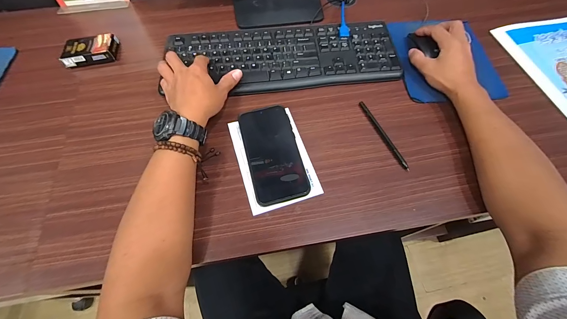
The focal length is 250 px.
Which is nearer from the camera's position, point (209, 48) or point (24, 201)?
point (24, 201)

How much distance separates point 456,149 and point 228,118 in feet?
1.23

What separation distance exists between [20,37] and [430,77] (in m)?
0.82

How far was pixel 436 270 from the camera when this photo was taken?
1048 mm

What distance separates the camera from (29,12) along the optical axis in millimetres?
566

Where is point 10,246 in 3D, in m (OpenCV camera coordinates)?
(-0.361, 0.116, 0.328)

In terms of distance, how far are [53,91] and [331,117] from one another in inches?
19.85

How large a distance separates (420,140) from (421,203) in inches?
4.42

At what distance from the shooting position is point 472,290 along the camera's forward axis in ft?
3.35

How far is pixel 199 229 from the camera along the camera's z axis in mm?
341

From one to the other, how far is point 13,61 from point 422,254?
1.40m

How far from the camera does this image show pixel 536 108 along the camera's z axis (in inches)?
18.08

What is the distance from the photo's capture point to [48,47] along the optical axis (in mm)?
503

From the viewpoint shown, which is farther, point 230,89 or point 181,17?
point 181,17

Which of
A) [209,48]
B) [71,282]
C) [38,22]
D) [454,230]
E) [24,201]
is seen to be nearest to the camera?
[71,282]

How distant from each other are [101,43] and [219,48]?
229 mm

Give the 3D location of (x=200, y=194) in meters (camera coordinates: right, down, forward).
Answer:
(-0.122, 0.051, 0.364)

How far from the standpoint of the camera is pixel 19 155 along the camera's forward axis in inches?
15.56

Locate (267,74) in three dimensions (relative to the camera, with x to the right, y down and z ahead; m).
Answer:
(-0.029, -0.152, 0.445)

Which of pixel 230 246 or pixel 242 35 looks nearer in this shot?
pixel 230 246

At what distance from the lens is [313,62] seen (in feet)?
1.50

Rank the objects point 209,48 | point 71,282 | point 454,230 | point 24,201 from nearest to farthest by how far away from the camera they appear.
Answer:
point 71,282 → point 24,201 → point 209,48 → point 454,230

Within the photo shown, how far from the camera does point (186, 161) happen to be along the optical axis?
31.6 centimetres
